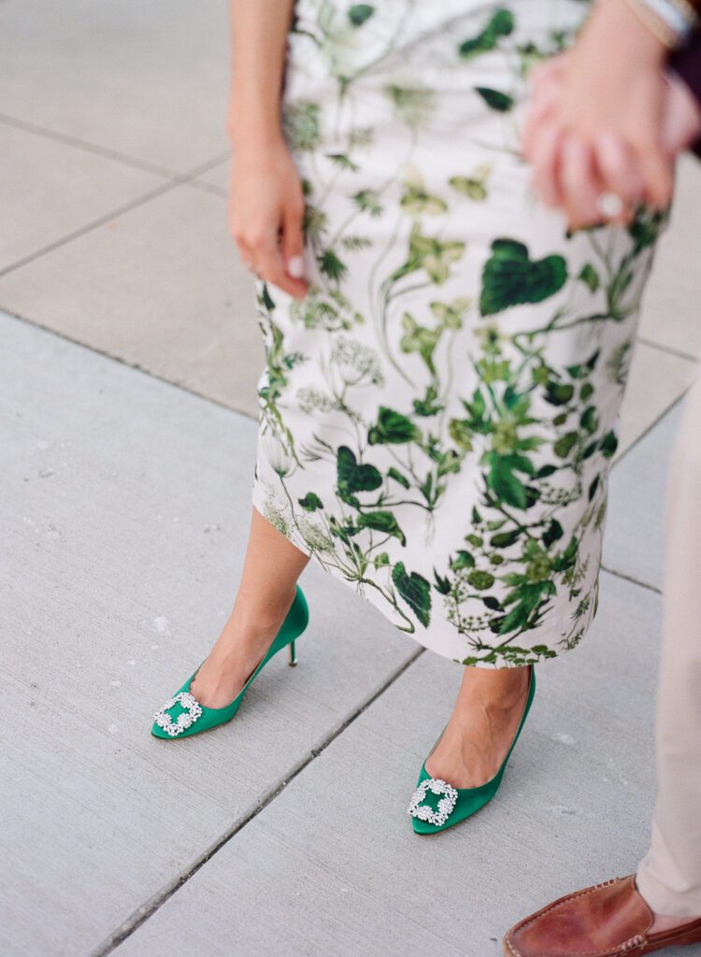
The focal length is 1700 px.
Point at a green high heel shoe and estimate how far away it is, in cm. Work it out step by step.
Location: (451, 795)
Opposite edges: (415, 830), (534, 669)
Apparent size = √((534 − 415)² + (830 − 669)²) = 200 px
Actual size ≈ 21.0 cm
Depth = focal length × actual size / apparent size = 1700 × 21.0 / 200 = 178.5 cm
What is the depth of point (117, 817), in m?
1.777
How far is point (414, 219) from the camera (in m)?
1.500
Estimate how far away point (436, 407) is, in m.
1.561
